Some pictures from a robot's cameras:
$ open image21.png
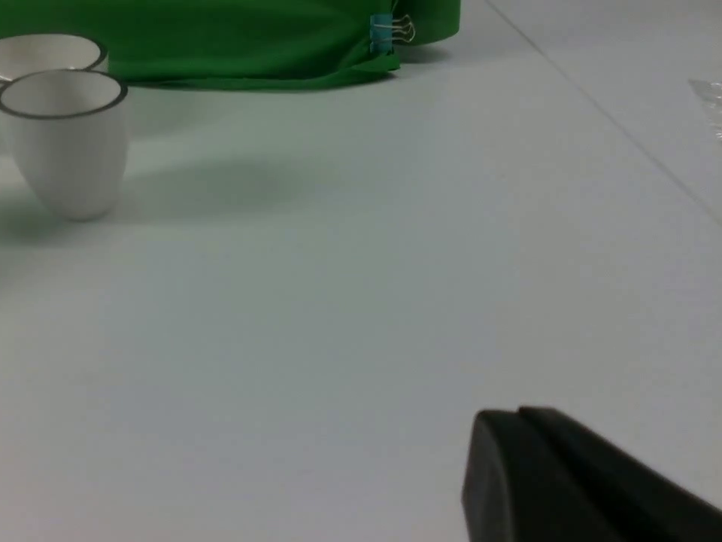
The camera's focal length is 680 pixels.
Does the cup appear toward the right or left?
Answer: left
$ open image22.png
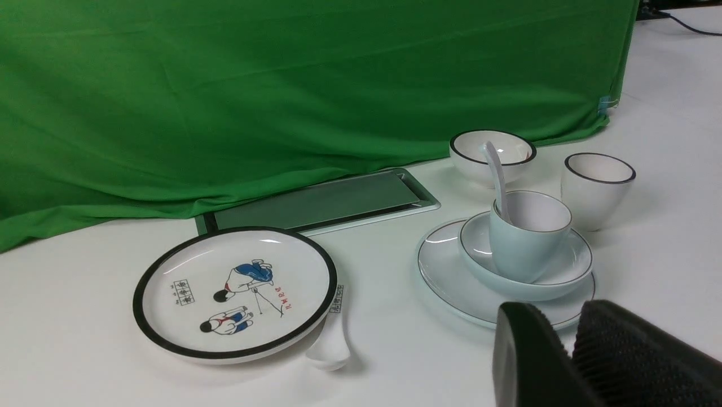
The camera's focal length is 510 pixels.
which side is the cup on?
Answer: right
